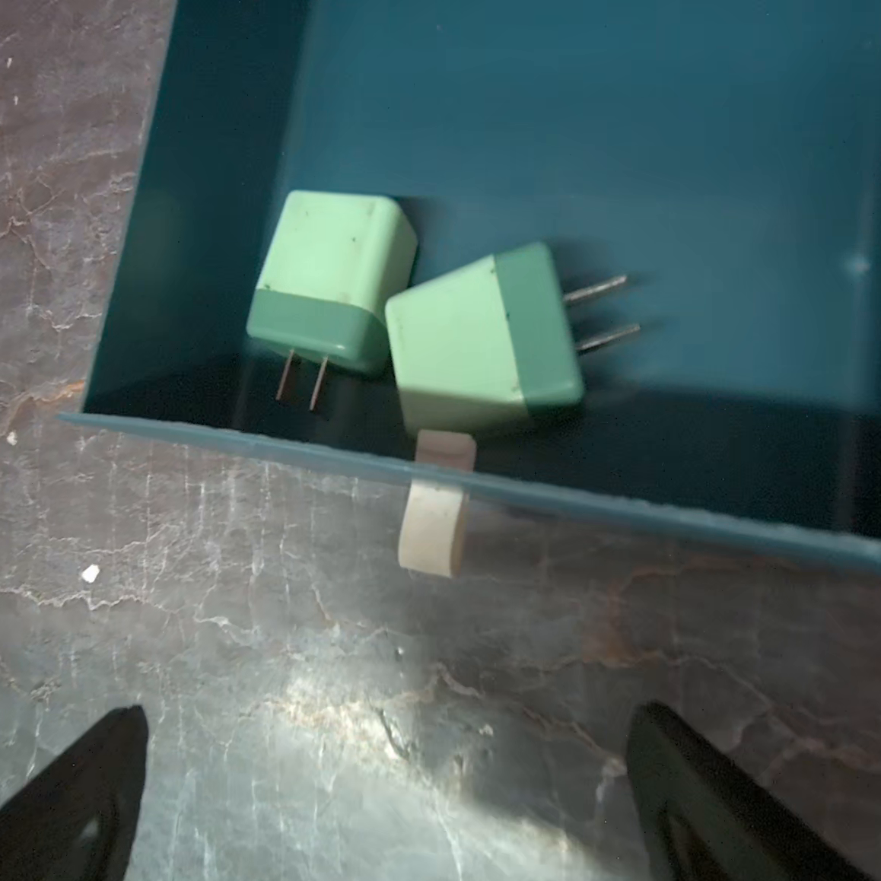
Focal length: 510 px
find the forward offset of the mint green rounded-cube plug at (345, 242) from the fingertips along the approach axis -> 9.8 cm.
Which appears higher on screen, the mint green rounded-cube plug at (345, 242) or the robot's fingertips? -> The mint green rounded-cube plug at (345, 242).
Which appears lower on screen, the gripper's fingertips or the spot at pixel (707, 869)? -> The spot at pixel (707, 869).
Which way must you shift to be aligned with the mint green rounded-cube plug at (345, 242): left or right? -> Left.
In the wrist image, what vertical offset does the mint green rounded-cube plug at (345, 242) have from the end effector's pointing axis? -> 7.1 cm up.
